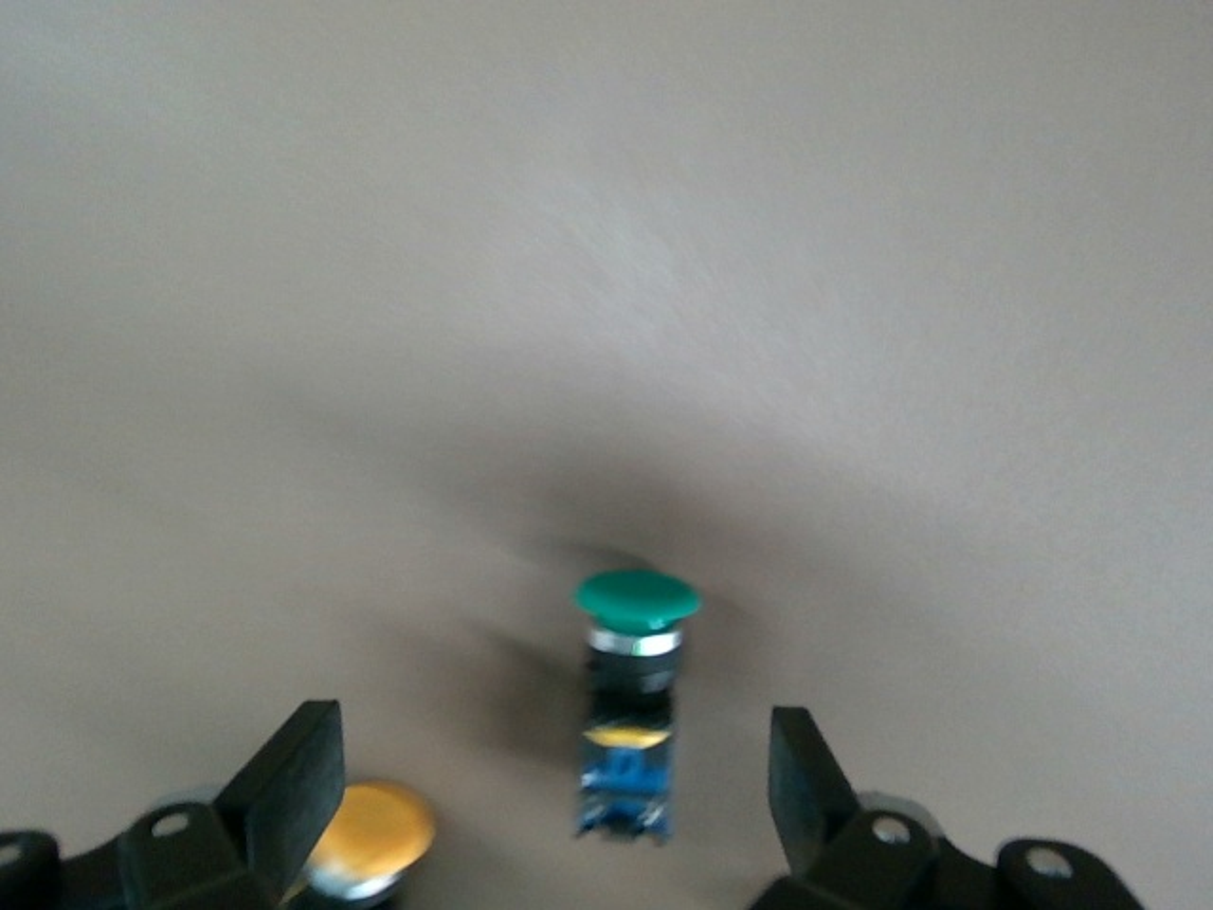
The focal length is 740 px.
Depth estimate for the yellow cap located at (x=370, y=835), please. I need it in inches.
It's about 9.6 in away.
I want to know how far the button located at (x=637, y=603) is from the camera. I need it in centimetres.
About 22.8 cm.
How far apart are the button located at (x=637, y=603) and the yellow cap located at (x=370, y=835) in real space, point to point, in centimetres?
Roughly 12.1 cm in a straight line.
